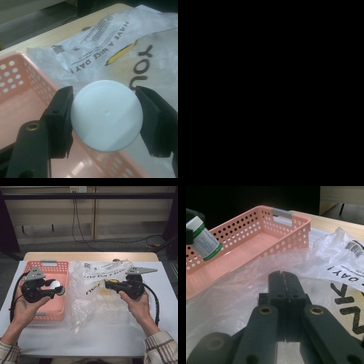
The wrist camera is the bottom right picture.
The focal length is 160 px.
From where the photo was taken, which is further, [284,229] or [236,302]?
[284,229]

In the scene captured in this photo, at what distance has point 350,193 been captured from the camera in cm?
142.8

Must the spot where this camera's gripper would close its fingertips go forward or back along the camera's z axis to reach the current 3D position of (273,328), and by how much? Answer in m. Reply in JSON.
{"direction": "back", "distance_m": 0.053}

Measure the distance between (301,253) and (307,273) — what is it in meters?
0.04

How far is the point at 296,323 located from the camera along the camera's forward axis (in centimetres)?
8.1

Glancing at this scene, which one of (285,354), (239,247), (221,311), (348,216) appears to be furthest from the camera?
(348,216)

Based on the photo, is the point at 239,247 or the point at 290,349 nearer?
the point at 290,349

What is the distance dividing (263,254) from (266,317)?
0.777 feet

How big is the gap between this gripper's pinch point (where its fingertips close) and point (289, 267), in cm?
21.6

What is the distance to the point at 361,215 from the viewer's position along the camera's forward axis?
1762mm

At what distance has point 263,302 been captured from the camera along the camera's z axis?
0.09 m

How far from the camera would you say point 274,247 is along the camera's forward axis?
12.11 inches

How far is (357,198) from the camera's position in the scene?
1.41 meters

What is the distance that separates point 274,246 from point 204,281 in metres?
0.21

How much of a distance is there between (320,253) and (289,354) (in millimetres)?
199

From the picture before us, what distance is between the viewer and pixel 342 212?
1.91 m

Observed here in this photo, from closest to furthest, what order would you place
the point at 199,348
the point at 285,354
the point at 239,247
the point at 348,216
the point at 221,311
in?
1. the point at 199,348
2. the point at 285,354
3. the point at 221,311
4. the point at 239,247
5. the point at 348,216

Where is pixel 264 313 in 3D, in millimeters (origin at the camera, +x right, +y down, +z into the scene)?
(-5, 16, 69)

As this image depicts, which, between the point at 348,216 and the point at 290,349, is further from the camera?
the point at 348,216

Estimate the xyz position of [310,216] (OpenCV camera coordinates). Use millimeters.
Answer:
(120, -202, 559)

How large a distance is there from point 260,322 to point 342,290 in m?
0.25

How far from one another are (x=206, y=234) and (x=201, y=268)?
9.52 inches

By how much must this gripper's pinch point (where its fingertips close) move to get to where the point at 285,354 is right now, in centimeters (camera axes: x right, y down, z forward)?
(1.2, 10.7, 11.8)

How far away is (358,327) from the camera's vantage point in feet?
0.77

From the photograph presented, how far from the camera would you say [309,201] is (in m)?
1.26

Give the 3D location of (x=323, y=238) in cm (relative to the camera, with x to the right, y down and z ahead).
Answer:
(10.1, -7.7, 34.1)

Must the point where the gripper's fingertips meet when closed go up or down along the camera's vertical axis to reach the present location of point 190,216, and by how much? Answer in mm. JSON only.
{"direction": "up", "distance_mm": 93}
